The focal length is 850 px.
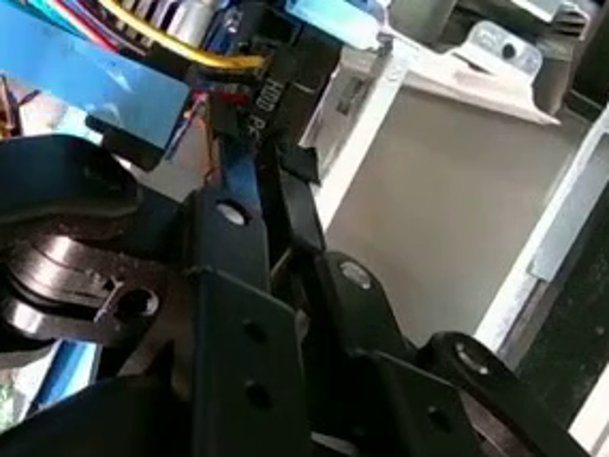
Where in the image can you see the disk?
[65, 60]

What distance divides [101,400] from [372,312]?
0.049 metres

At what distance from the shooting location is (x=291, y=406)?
0.283 feet

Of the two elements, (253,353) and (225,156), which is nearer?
(253,353)

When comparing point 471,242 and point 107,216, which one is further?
point 471,242

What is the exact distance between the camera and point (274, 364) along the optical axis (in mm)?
91

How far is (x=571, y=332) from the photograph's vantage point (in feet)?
0.588

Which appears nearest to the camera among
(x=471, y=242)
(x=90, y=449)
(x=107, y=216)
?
(x=90, y=449)

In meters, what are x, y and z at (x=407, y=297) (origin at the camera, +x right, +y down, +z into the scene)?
(0.029, 0.020, 0.253)

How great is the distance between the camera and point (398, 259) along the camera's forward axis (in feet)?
0.863

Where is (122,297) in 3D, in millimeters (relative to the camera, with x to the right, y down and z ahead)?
(-24, 9, 112)

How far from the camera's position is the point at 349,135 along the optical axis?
172 millimetres

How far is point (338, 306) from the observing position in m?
0.119

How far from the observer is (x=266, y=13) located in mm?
162

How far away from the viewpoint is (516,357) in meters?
0.179

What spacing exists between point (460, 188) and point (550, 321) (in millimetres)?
72

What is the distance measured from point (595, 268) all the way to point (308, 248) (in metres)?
0.072

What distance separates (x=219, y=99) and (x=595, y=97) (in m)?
0.072
